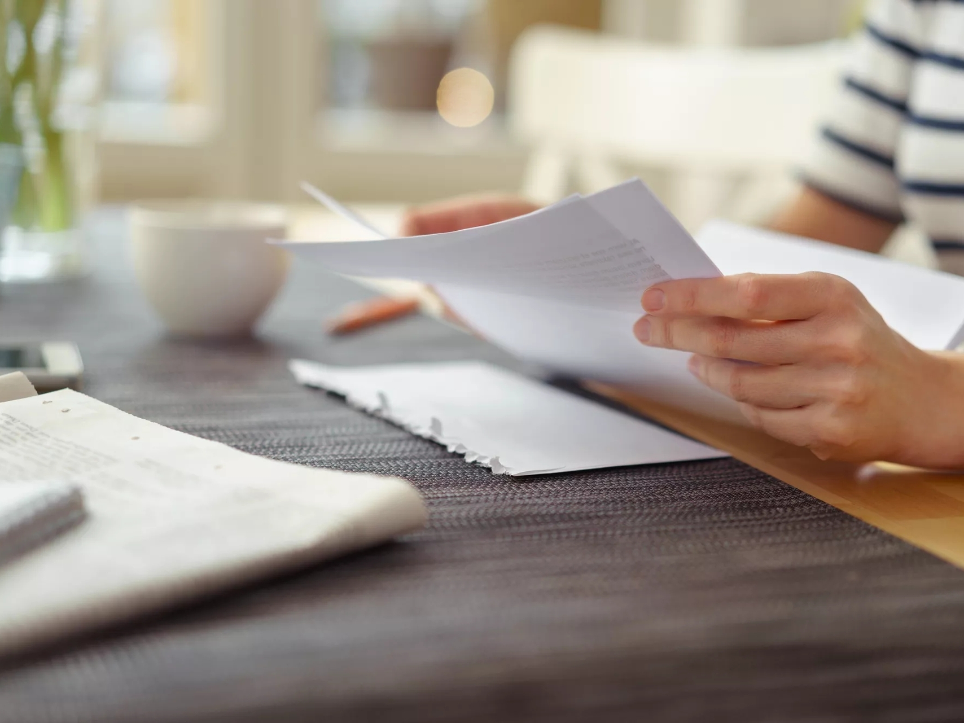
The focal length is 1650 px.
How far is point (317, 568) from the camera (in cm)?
63.5
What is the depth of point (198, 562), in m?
0.61
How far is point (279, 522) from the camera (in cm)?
63.6
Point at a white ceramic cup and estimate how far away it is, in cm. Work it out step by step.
Location: (208, 263)
Opposite edges: (131, 244), (283, 281)
Size in the image = √((283 − 131)² + (281 − 244)²) = 156 px
Actual size ≈ 9.5 cm
Depth = focal length × actual size / size in the image = 1650 × 9.5 / 156 = 100.5 cm
